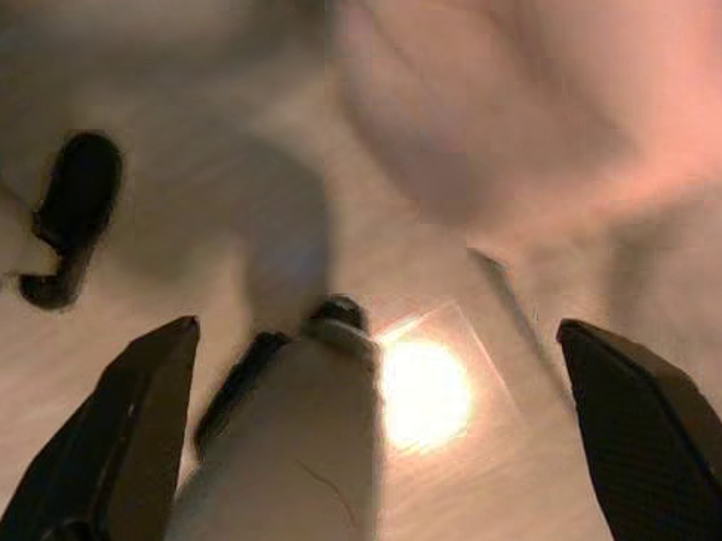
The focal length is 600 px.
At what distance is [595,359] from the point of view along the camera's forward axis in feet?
0.338

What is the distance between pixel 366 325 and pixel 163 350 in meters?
0.537

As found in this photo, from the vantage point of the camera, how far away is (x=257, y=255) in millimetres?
625

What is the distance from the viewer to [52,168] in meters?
0.619

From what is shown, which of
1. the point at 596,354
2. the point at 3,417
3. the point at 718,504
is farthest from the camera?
the point at 3,417

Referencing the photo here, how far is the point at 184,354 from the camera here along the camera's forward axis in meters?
0.099

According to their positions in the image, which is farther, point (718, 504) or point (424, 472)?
point (424, 472)

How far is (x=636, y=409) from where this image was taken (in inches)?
3.50

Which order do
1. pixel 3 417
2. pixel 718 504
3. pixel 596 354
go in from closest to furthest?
pixel 718 504
pixel 596 354
pixel 3 417

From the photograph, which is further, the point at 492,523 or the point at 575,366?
the point at 492,523

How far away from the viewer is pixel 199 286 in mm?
623

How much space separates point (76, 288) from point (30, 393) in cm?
13.8

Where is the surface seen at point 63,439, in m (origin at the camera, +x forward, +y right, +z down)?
(0.074, -0.038, 0.021)

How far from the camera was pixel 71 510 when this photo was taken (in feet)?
0.216

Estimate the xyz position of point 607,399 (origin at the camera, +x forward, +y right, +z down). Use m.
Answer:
(0.098, 0.039, 0.021)

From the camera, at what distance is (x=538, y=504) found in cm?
62.8

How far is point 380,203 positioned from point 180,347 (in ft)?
1.758

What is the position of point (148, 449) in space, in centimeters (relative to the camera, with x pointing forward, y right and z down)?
(8.0, -2.9, 2.4)

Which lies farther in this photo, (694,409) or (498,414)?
(498,414)

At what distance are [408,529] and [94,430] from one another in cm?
61.0

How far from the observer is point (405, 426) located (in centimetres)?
62.7

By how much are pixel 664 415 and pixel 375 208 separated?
1.796 feet

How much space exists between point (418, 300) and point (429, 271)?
0.102ft
